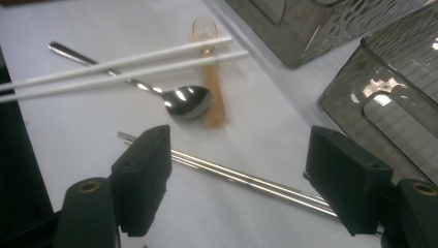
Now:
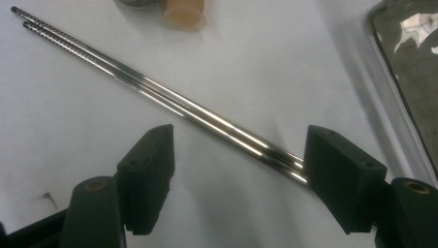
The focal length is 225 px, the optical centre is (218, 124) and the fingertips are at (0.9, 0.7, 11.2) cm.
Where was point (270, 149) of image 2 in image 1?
[281, 189]
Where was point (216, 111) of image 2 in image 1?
[239, 170]
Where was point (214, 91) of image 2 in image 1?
[240, 160]
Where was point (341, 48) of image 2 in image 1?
[308, 121]
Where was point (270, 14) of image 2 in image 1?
[262, 111]
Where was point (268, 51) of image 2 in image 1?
[266, 131]
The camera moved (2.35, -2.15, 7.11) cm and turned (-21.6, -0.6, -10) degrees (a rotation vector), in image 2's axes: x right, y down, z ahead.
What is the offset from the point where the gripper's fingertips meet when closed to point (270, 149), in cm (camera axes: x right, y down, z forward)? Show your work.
In image 1: (281, 189)
Lens distortion: small
Corrected for the turn = (281, 189) rotated by (21.6, 0.6, 10) degrees = (276, 113)
Shift in y = 113 − 149 = -36 px
Pixels from centre = 113 − 124 = -11 px
Depth = (focal length × move down − pixels from centre × move ahead) / shift = (225 × (-2.15) − (-11) × 7.11) / (-36) = (-483.75 − (-78.21)) / (-36) = -405.54 / (-36) = 11.3 cm
Right of the camera = (x − centre x) × depth / focal length = (270 − 218) × 11.3 / 225 = 2.6 cm
Down from the camera = (y − centre y) × depth / focal length = (149 − 124) × 11.3 / 225 = 1.3 cm
Offset = (right, down, depth) − fingertips = (2.6, 1.3, 11.3) − (0.9, 0.7, 11.2) = (1.7, 0.6, 0.1) cm
Between the fingers? yes
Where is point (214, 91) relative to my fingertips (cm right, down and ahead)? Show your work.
In image 1: (240, 160)
Lens distortion: small
Corrected for the turn = (240, 160) rotated by (21.6, 0.6, 10) degrees = (243, 78)
Shift in x = 243 − 214 = 29 px
Pixels from centre = 243 − 218 = 25 px
Depth = (focal length × move right − pixels from centre × move ahead) / shift = (225 × 2.35 − 25 × 7.11) / 29 = (528.75 − 177.75) / 29 = 351 / 29 = 12.1 cm
Right of the camera = (x − centre x) × depth / focal length = (214 − 218) × 12.1 / 225 = -0.2 cm
Down from the camera = (y − centre y) × depth / focal length = (91 − 124) × 12.1 / 225 = -1.8 cm
Offset = (right, down, depth) − fingertips = (-0.2, -1.8, 12.1) − (0.9, 0.7, 11.2) = (-1.1, -2.5, 0.9) cm
Between the fingers? no
